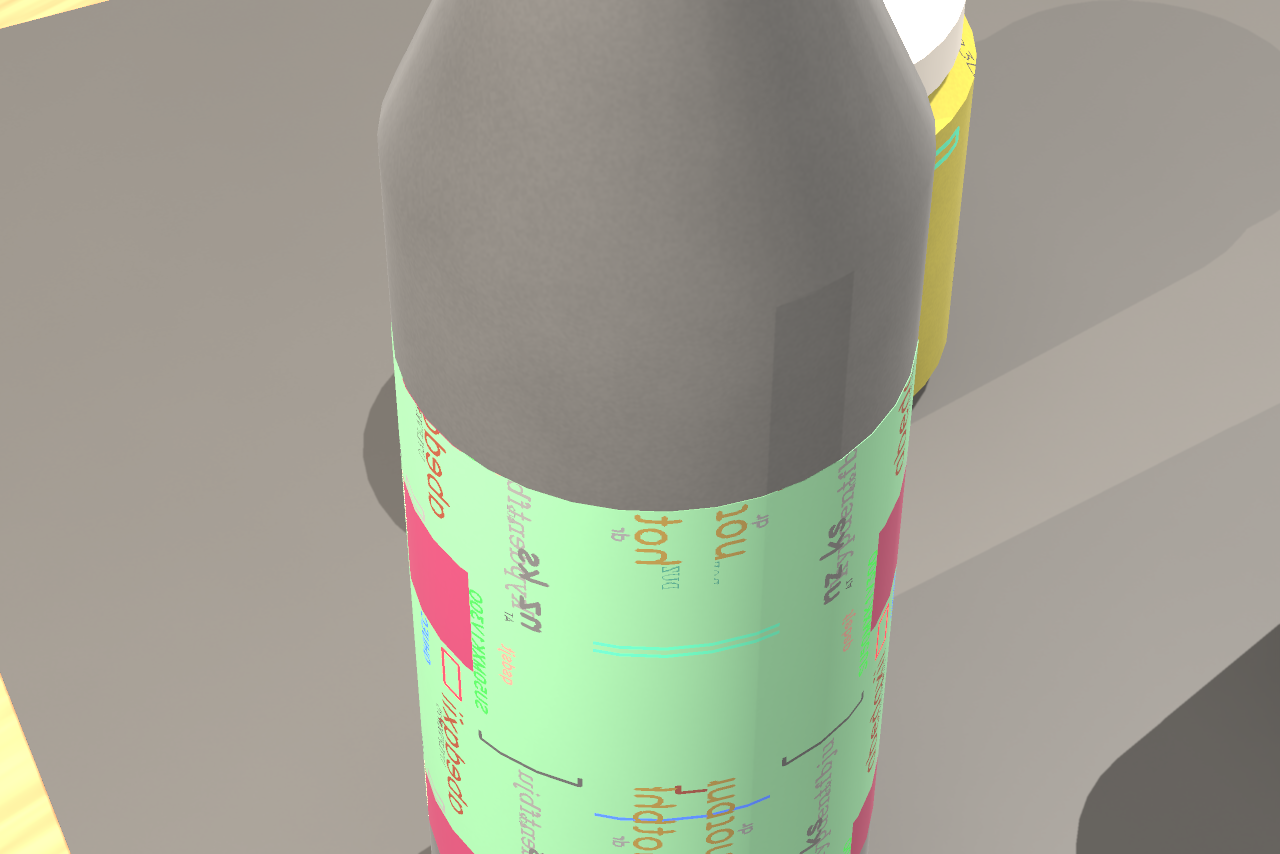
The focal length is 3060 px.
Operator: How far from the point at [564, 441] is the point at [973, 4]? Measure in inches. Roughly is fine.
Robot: 14 in
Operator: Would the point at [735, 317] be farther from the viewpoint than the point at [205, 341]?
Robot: no
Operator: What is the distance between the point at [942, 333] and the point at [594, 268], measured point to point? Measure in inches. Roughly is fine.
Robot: 10 in
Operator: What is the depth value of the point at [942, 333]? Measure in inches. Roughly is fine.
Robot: 25 in
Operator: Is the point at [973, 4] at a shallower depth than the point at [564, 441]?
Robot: no
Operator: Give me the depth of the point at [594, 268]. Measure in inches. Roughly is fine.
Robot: 15 in
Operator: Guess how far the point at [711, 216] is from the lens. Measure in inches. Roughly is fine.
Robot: 15 in
